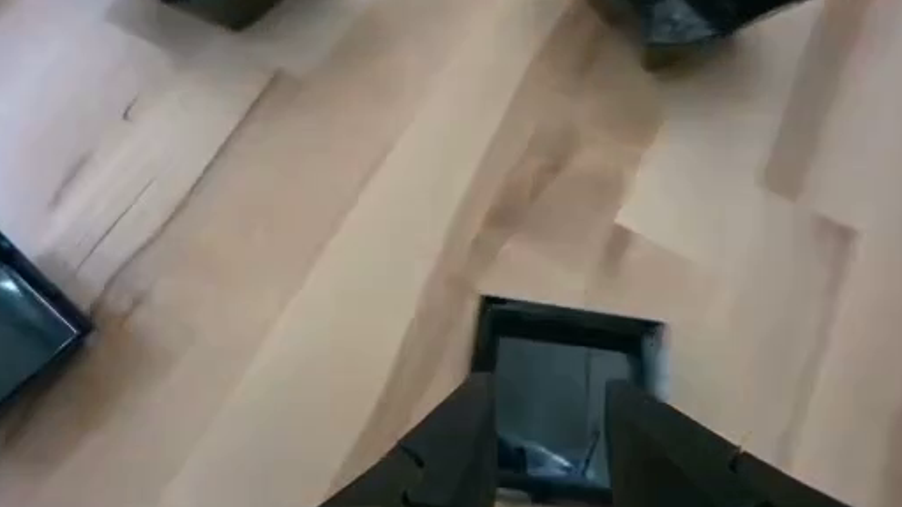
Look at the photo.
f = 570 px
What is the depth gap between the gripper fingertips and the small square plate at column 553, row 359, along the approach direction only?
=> 78 mm.
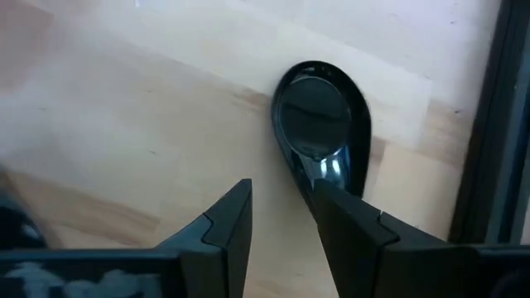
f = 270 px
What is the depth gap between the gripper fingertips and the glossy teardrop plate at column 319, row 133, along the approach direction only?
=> 36 mm.
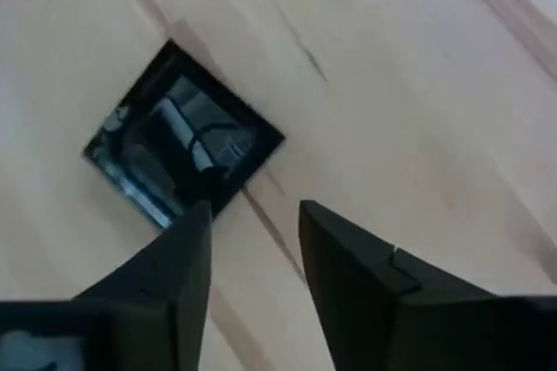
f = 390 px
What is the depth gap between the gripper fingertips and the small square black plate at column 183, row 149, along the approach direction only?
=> 63 mm.
